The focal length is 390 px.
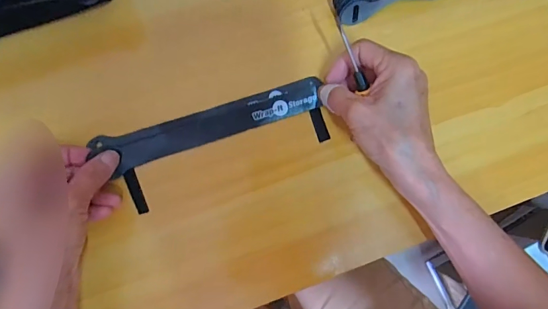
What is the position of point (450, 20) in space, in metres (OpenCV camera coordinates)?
(0.162, -0.124, 0.345)

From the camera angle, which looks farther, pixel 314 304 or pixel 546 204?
pixel 546 204

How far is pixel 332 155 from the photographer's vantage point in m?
0.34

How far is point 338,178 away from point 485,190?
14.2 centimetres

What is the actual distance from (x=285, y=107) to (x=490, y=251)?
0.19m

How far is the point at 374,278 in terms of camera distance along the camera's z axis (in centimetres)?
40.5

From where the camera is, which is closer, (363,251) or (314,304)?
(363,251)

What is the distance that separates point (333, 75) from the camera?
31.6cm

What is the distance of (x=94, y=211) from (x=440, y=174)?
0.26m

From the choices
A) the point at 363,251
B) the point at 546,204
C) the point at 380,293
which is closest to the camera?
the point at 363,251

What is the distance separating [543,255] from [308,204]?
0.58 m

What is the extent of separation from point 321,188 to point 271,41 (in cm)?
13.5

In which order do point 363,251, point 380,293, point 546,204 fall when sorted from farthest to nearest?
point 546,204 → point 380,293 → point 363,251

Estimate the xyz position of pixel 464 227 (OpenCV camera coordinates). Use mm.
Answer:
(135, 52, 262)

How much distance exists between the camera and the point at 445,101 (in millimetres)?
350

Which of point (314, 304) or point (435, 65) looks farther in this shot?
point (314, 304)

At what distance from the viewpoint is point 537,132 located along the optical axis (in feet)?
1.14

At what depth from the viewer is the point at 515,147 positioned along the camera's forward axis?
1.147 feet

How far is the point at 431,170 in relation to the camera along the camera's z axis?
0.852 feet

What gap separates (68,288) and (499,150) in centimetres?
36.9

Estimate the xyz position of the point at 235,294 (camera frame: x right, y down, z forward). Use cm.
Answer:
(-3.2, 12.0, 33.5)

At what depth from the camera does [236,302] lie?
1.097 ft

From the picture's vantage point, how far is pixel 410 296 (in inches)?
16.46
